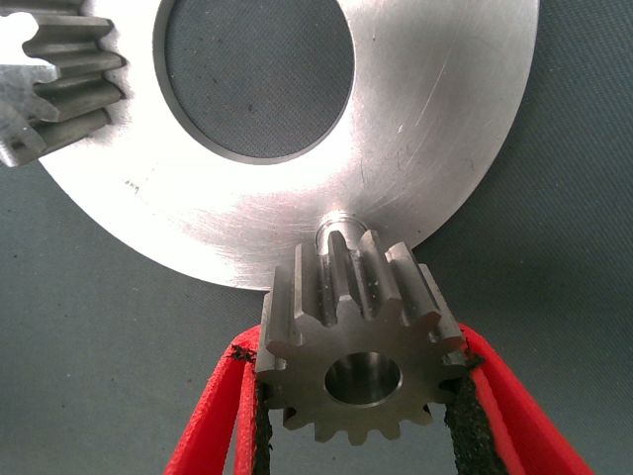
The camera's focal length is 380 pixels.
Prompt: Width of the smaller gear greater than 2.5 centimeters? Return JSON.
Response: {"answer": true}

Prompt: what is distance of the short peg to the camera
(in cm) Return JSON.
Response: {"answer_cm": 9.3}

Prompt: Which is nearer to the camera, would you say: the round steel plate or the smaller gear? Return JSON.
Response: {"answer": "smaller gear"}

